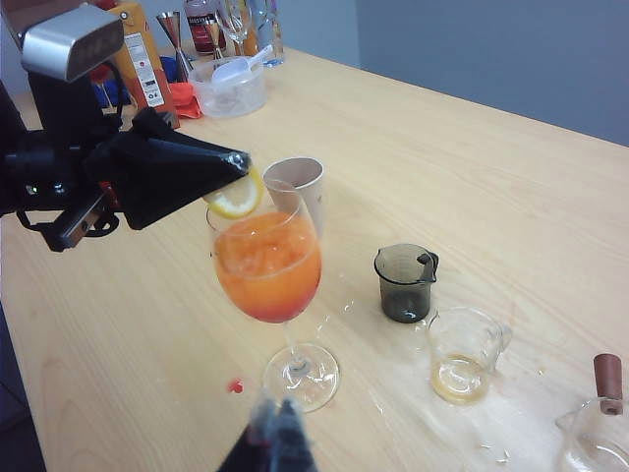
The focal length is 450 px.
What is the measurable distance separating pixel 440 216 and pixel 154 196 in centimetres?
38.8

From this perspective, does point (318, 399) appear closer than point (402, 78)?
Yes

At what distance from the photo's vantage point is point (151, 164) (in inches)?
11.28

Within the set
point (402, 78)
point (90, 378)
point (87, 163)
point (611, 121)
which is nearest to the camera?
point (87, 163)

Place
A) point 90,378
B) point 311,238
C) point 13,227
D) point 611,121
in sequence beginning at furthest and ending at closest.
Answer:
point 611,121 → point 13,227 → point 90,378 → point 311,238

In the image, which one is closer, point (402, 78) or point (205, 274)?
point (205, 274)

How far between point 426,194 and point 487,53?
1.42m

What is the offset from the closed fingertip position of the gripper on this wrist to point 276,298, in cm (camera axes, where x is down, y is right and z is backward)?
(0.6, -2.1, -20.9)

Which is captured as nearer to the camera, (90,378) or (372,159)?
(90,378)

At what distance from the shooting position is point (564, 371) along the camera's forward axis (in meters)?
0.40

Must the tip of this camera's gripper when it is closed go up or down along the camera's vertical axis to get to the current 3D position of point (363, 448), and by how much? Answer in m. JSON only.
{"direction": "down", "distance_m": 0.137}

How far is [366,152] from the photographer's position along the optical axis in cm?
73.5

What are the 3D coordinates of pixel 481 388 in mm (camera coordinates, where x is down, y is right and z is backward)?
(135, 141, -392)

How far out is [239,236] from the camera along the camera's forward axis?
306 millimetres

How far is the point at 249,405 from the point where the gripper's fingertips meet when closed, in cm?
34.0

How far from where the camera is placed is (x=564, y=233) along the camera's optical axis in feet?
1.73

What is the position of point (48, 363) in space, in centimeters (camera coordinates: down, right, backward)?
(13.7, -29.0, -47.9)

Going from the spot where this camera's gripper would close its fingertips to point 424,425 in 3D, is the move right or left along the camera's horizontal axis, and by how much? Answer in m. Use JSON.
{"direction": "right", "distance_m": 0.095}

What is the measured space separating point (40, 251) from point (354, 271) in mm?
454

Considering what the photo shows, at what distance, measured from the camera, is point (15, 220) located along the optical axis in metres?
0.72

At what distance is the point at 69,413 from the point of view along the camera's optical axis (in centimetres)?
42.8

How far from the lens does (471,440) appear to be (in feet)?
1.18

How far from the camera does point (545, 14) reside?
1.50m

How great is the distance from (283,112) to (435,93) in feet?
0.99

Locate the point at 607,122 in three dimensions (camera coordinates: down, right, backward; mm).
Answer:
(-370, 951, -1483)

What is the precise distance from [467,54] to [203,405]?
1855 millimetres

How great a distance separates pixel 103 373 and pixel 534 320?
17.13 inches
